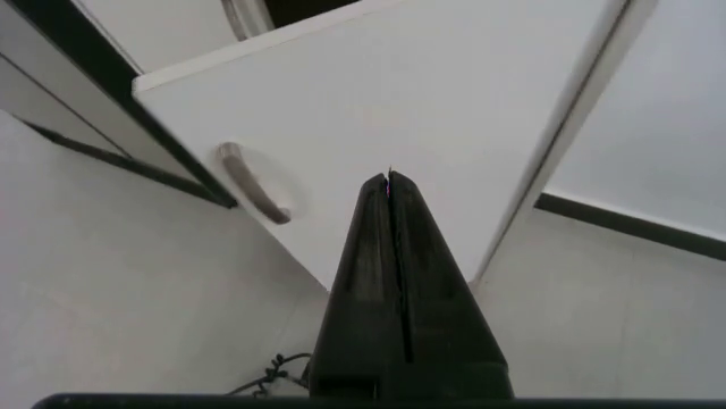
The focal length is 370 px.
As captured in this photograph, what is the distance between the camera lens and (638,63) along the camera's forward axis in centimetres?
44.9

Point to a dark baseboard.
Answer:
(635, 222)

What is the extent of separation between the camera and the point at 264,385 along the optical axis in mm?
842

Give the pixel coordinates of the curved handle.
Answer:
(255, 186)
